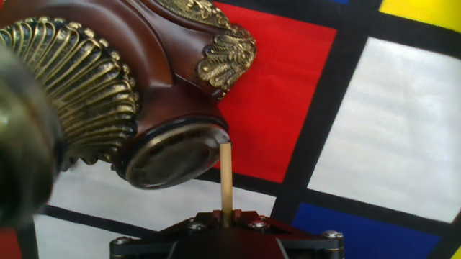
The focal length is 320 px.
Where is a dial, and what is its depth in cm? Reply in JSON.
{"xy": [171, 152], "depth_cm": 23.0}
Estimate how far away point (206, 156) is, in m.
0.257
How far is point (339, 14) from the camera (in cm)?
25.8
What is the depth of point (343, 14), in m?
0.258
